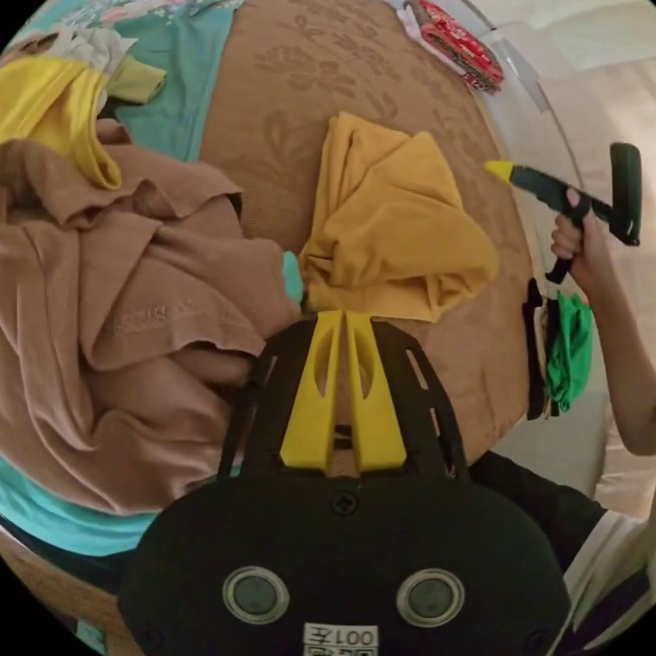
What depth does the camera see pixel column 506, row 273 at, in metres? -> Close to 0.509 metres.
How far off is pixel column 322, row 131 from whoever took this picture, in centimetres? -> It's about 29.5 centimetres away.
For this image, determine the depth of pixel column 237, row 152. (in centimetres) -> Roughly 23.6 centimetres.
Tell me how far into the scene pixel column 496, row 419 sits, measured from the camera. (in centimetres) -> Estimated at 42.0 centimetres.
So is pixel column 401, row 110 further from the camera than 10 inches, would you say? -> Yes
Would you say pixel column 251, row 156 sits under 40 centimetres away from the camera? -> Yes
